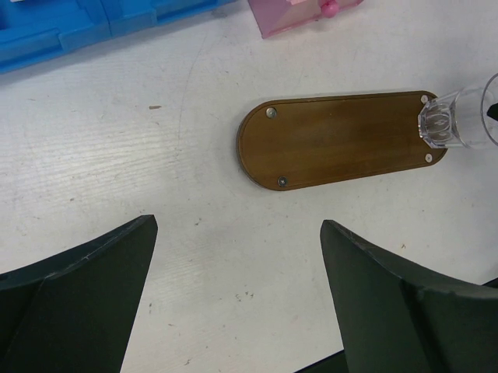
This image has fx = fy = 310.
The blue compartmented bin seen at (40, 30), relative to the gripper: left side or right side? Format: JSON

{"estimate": "left"}

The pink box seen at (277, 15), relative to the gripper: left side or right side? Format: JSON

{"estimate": "right"}

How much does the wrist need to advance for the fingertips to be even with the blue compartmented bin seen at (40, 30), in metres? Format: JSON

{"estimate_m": 0.164}

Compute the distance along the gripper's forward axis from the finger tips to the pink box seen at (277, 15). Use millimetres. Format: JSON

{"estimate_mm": 256}

